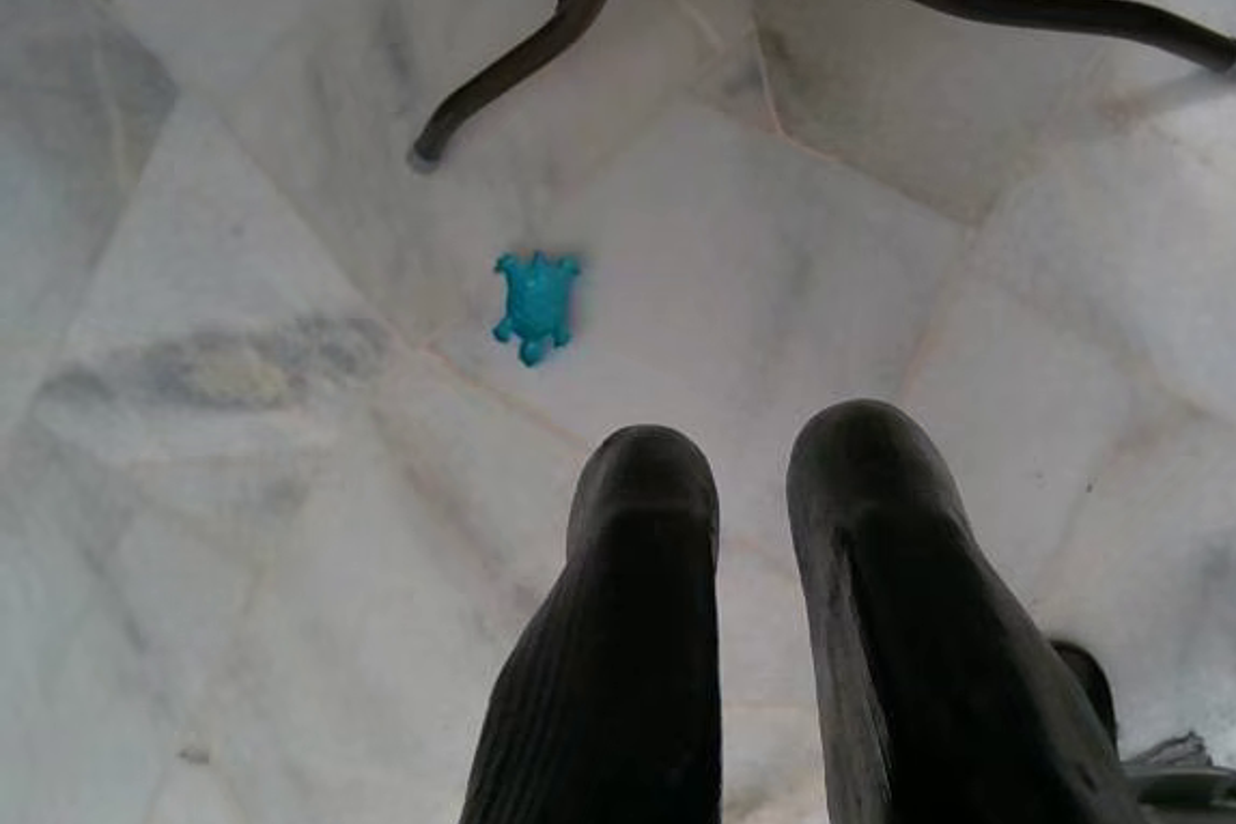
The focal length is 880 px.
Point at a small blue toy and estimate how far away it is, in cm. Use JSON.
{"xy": [532, 304], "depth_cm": 70.1}
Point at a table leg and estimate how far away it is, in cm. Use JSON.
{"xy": [541, 37], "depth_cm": 57.1}
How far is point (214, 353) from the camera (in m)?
0.805
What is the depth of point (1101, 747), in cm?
6.7
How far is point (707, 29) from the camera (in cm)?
69.3
